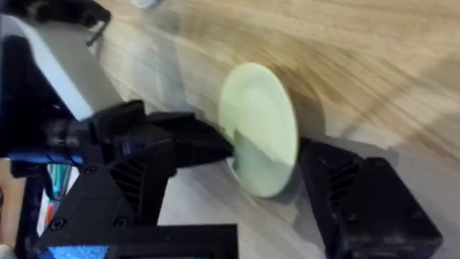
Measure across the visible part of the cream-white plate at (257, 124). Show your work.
True size ≈ 11.5 cm
Edges: (243, 64), (275, 195)
Apparent size = √((275 − 243)² + (195 − 64)²) = 135 px
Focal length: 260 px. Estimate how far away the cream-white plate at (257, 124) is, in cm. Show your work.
Depth = focal length × true size ÷ apparent size = 260 × 11.5 ÷ 135 = 22.1 cm
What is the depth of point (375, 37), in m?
0.19
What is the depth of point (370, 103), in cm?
19.3
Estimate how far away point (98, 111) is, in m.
0.24
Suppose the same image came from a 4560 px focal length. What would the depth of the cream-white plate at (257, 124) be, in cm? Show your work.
Depth = focal length × true size ÷ apparent size = 4560 × 11.5 ÷ 135 = 388.4 cm
